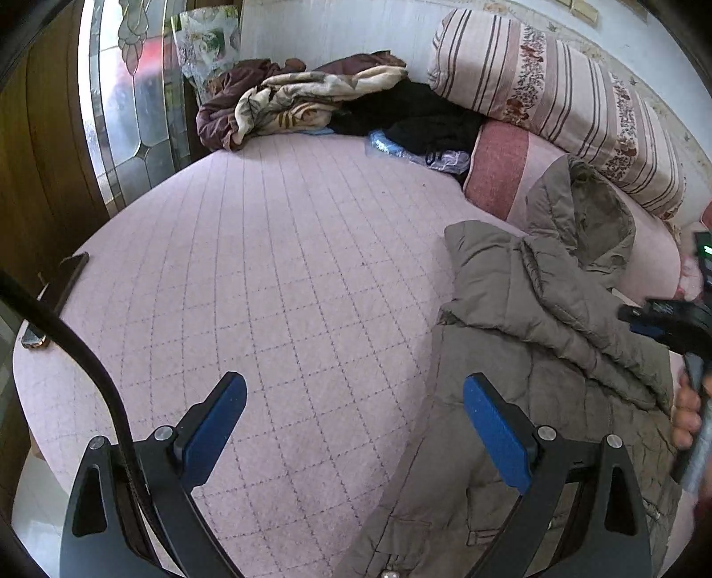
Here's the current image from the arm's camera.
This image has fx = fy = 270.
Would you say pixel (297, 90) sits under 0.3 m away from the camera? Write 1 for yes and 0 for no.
0
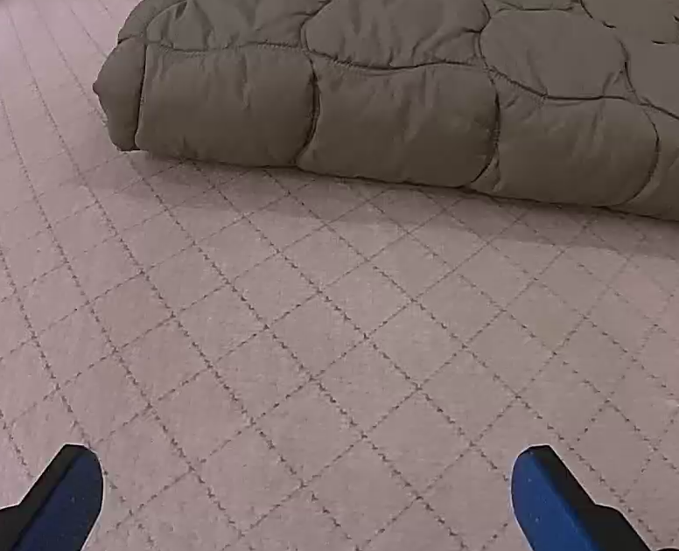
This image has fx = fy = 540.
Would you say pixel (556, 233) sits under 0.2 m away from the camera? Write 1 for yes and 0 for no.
0
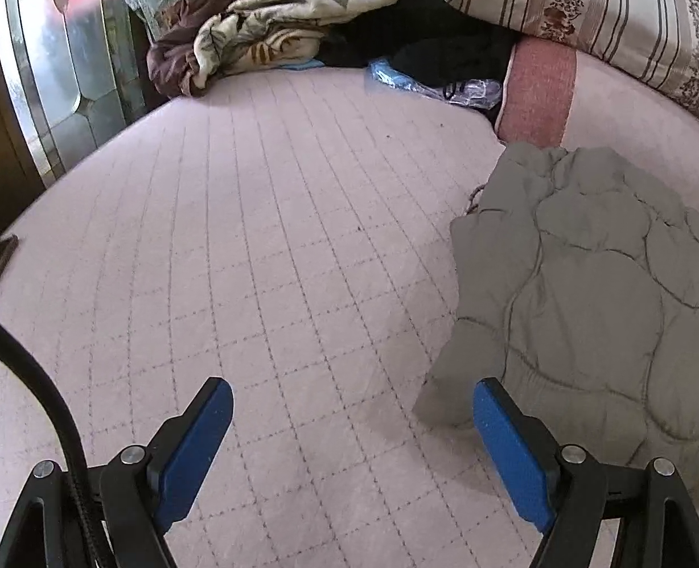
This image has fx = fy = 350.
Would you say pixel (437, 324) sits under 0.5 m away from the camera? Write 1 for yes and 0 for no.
1
